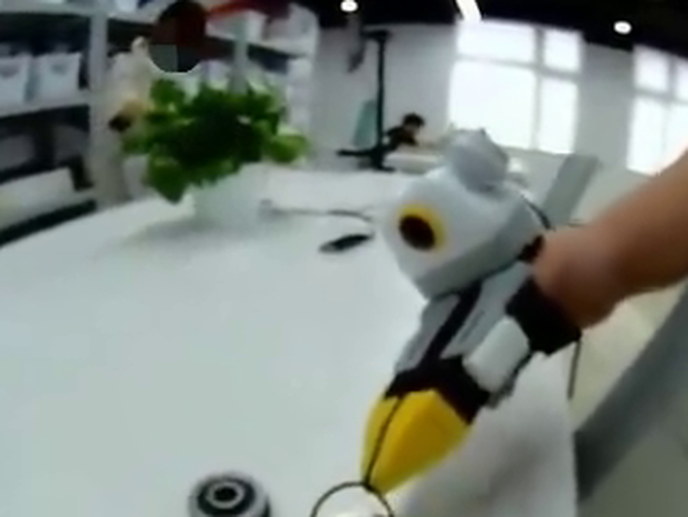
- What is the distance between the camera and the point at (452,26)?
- 454.7 cm
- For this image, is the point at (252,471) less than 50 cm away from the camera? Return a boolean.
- true
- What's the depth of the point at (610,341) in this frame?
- 203.5 cm
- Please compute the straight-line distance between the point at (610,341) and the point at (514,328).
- 227.5 cm
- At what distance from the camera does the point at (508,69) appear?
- 443.6 cm
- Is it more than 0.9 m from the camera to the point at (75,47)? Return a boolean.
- true
